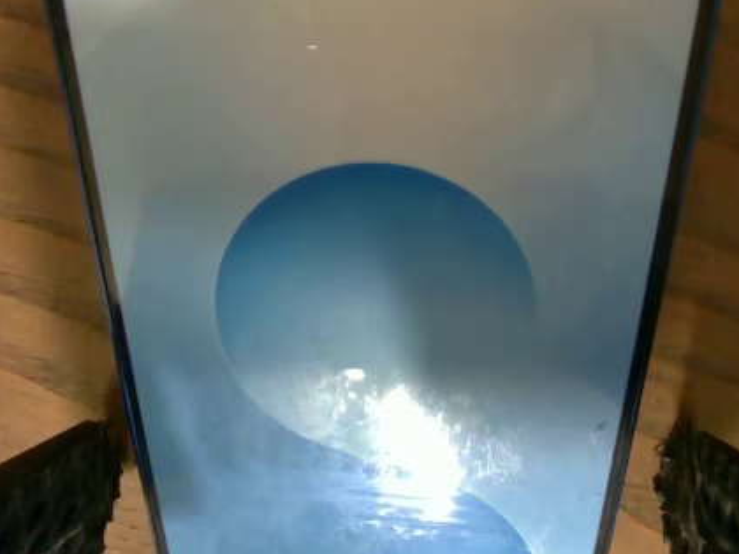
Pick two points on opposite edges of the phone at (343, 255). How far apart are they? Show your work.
True span ≈ 7.7 cm
Opposite edges: (97, 255), (669, 255)
Span in pixels = 669 − 97 = 572 px
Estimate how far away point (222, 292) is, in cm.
7.8
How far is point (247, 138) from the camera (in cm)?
7.0
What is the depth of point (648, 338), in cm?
8.0
